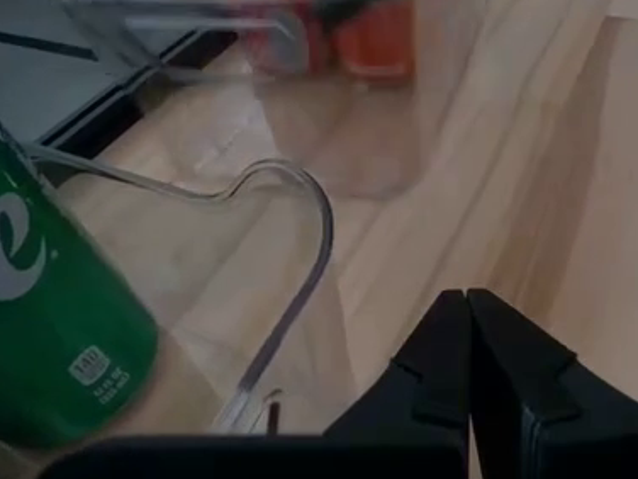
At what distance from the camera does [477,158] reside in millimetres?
277

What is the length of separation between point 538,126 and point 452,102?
5.4 cm

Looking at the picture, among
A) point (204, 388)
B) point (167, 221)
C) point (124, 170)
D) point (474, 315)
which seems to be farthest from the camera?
point (124, 170)

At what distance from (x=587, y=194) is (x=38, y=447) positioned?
0.806ft

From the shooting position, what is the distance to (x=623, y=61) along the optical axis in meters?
0.30

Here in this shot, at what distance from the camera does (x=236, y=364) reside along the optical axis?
0.23 meters

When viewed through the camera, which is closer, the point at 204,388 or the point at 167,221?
the point at 204,388

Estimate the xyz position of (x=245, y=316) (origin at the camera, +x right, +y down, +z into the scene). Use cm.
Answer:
(-3.0, 3.3, 24.4)

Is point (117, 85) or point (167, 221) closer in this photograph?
point (167, 221)

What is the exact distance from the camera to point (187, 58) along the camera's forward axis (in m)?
0.40

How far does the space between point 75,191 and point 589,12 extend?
13.70 inches

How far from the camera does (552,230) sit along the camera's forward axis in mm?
234

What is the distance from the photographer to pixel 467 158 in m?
0.28

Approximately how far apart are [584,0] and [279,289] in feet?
1.00

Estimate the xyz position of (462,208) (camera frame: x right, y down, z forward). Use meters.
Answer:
(0.069, -0.015, 0.256)

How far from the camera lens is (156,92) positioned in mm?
383

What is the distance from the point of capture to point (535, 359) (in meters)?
0.07

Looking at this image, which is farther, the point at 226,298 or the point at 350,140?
the point at 350,140

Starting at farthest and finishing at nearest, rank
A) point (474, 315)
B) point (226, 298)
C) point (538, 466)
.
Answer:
point (226, 298), point (474, 315), point (538, 466)

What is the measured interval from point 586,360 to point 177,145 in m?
0.26

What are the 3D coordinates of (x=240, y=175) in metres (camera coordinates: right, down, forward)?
(-0.041, -0.035, 0.309)

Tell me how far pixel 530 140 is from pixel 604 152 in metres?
0.04

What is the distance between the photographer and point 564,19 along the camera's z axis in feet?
1.15
